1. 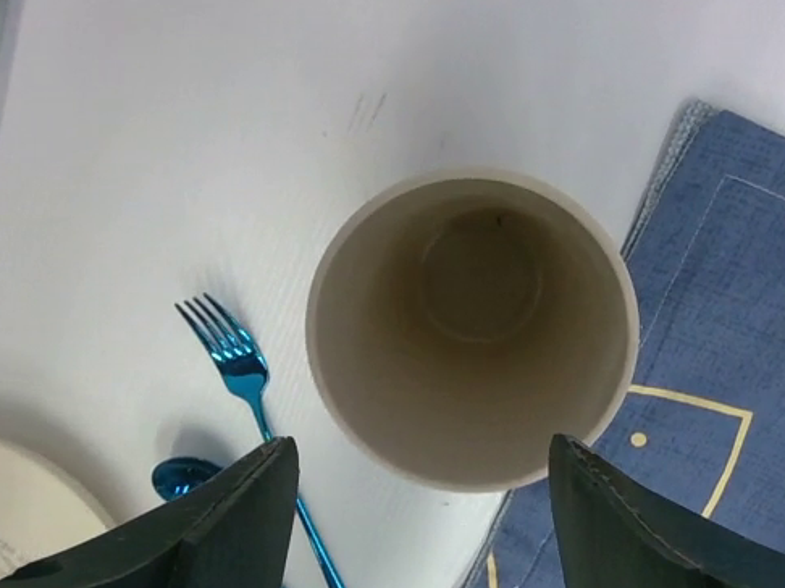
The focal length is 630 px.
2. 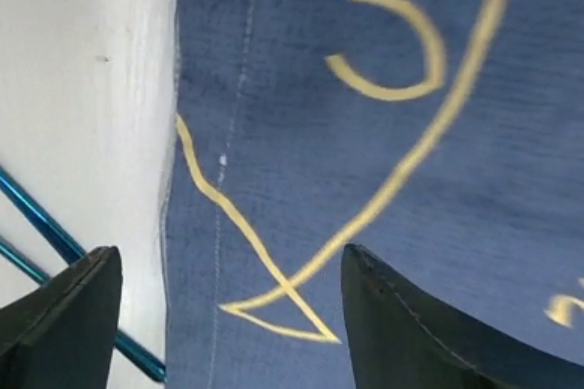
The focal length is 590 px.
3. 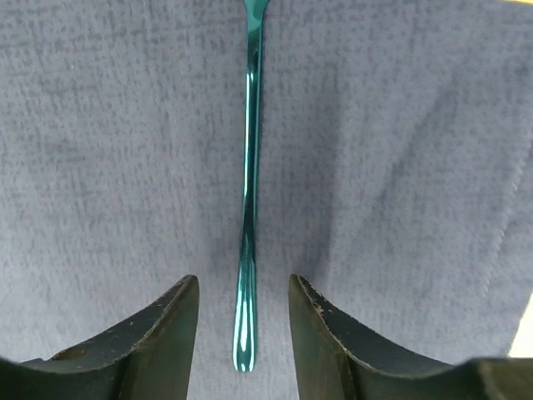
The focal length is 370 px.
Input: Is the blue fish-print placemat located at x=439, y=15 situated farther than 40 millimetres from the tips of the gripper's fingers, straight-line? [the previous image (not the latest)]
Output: yes
